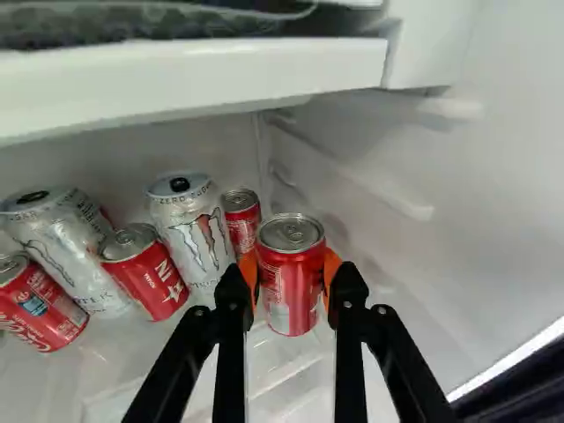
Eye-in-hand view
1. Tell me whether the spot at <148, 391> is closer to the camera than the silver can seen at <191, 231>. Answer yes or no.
Yes
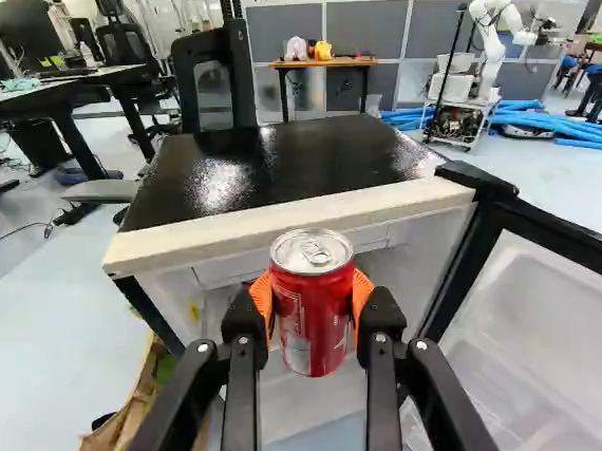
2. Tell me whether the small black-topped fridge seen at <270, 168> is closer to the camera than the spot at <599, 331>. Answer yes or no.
No
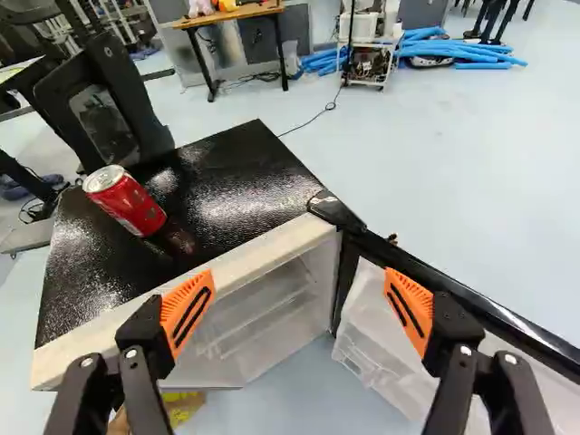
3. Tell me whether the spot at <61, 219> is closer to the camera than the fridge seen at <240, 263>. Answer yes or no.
No
